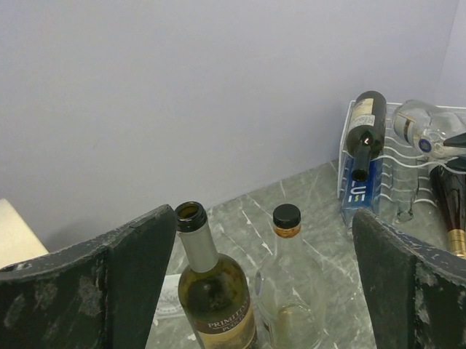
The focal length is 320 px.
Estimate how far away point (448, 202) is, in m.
0.61
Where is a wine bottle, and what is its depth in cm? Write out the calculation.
Location: (213, 289)
Edge pixels: (179, 283), (241, 270)
Span in pixels = sqrt((241 - 179)^2 + (283 - 270)^2) = 63 px
Real span ≈ 6.5 cm
Depth = focal length * real span / span in pixels = 320 * 6.5 / 63 = 33.0 cm
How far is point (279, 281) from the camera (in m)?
0.36
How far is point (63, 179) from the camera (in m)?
0.55
